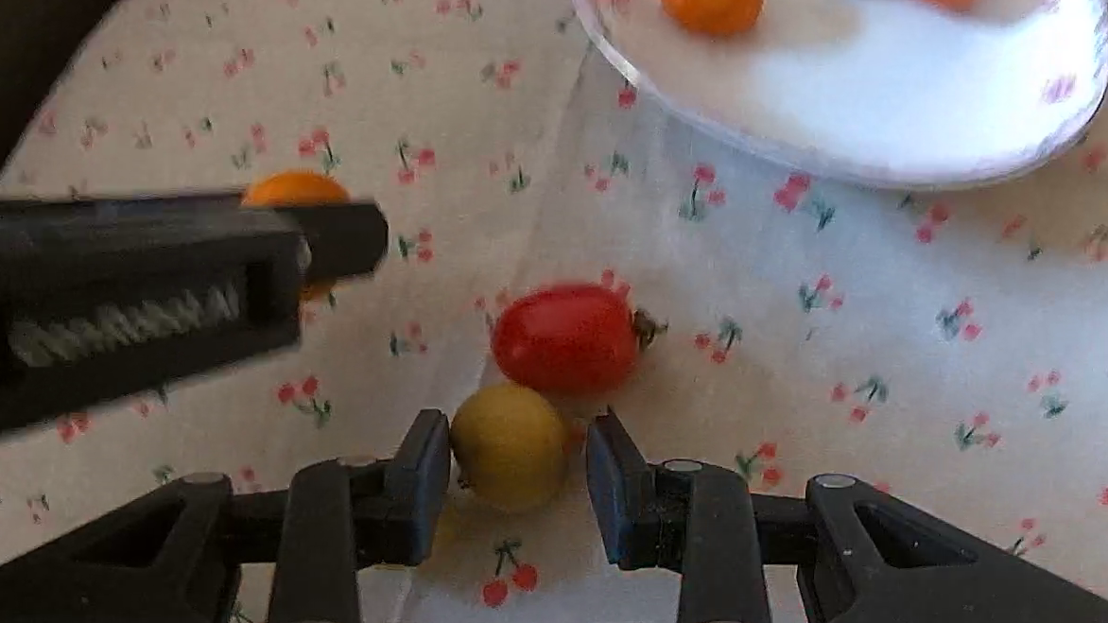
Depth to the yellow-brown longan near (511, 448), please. I'd estimate 13.7 centimetres.
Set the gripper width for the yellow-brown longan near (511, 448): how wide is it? Maybe 2.8 centimetres.
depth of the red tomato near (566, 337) Its depth is about 16.7 centimetres.
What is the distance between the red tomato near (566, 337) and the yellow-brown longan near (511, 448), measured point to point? Looks like 3.7 centimetres.
